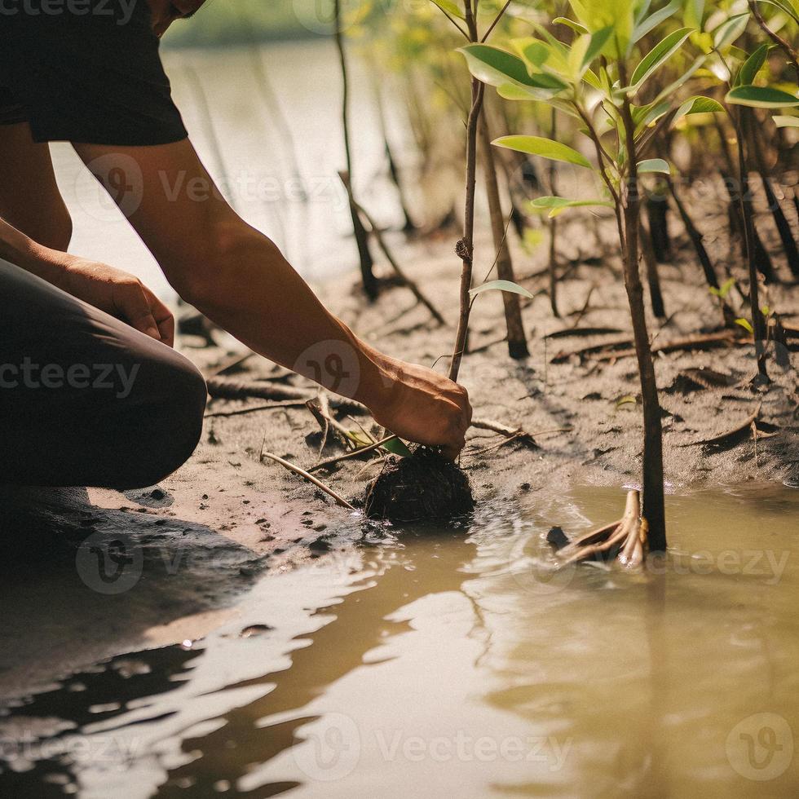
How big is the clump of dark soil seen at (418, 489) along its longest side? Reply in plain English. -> At full length, the clump of dark soil seen at (418, 489) measures close to 0.11 meters.
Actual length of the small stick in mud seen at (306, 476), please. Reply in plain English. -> The real-world length of the small stick in mud seen at (306, 476) comes to approximately 0.12 meters.
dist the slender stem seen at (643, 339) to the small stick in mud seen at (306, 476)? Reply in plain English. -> The direct distance between the slender stem seen at (643, 339) and the small stick in mud seen at (306, 476) works out to 0.43 meters.
